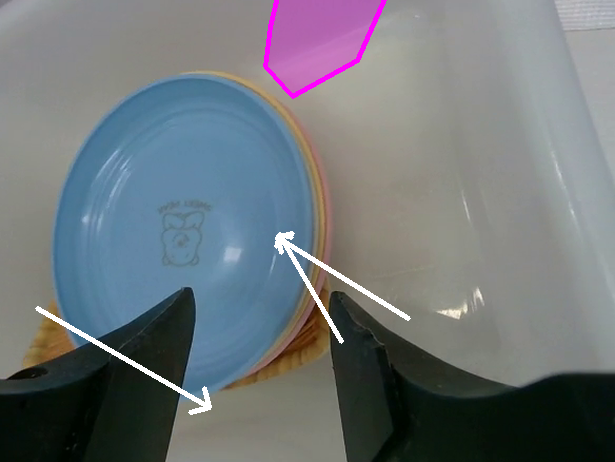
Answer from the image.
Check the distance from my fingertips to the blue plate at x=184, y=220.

5.7 in away.

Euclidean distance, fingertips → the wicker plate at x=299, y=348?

Estimated at 3.9 in.

